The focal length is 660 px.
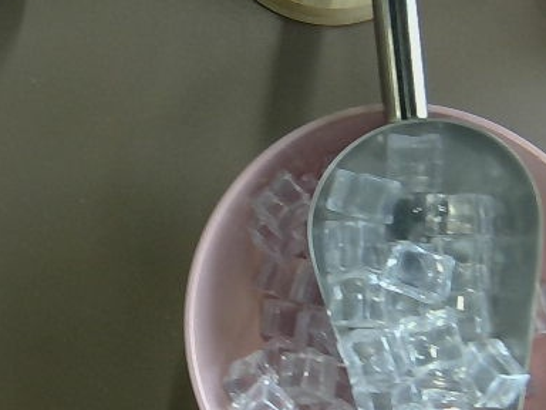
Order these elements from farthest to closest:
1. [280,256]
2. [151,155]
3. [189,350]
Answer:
[151,155]
[280,256]
[189,350]

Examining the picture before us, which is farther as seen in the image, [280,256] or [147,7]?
[147,7]

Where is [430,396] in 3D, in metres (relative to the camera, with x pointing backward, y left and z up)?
(-0.296, -0.070, -0.086)

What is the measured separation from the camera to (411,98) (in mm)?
288

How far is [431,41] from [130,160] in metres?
0.20

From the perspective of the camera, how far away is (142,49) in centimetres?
40.4

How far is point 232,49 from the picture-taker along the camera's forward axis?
410mm

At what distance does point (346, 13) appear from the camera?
1.359 ft

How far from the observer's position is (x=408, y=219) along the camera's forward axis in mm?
309

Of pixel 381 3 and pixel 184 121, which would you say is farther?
pixel 184 121

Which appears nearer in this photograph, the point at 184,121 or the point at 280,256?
the point at 280,256

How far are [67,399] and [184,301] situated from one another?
3.37 inches

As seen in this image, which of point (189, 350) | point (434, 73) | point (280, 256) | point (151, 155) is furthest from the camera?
point (434, 73)

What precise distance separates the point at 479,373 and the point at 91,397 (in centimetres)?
20.7

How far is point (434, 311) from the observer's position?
0.30m

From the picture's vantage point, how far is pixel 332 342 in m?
0.32

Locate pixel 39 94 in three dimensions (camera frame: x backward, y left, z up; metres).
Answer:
(-0.391, 0.140, 0.066)

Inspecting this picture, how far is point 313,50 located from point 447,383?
21.8 cm

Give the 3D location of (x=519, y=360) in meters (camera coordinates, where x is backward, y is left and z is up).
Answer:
(-0.301, -0.111, -0.070)

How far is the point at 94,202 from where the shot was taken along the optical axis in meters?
0.38

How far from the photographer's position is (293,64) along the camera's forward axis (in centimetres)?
41.2

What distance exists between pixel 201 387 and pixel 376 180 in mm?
122

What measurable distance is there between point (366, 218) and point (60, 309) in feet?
0.60
